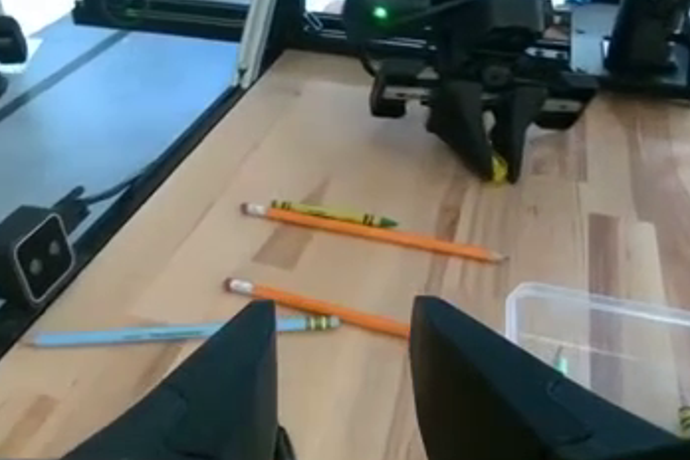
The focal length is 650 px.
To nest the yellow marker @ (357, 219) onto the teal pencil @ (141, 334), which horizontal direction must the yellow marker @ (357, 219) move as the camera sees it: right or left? Left
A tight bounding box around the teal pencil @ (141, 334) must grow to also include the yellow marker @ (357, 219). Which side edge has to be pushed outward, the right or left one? Right
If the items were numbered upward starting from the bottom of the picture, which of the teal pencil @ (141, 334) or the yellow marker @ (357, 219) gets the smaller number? The teal pencil
